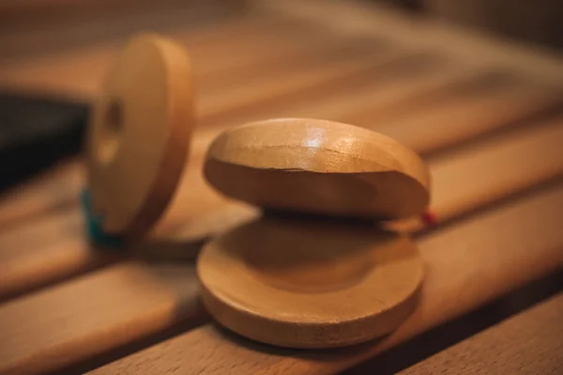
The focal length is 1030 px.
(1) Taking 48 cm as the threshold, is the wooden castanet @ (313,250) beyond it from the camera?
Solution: no
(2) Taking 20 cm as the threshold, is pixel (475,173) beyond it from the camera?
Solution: yes
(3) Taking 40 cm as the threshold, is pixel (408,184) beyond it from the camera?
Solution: no
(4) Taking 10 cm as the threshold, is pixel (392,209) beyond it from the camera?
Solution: yes
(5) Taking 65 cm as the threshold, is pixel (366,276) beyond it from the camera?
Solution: no
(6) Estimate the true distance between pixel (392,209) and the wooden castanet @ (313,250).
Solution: The direct distance between pixel (392,209) and the wooden castanet @ (313,250) works out to 2.5 cm.
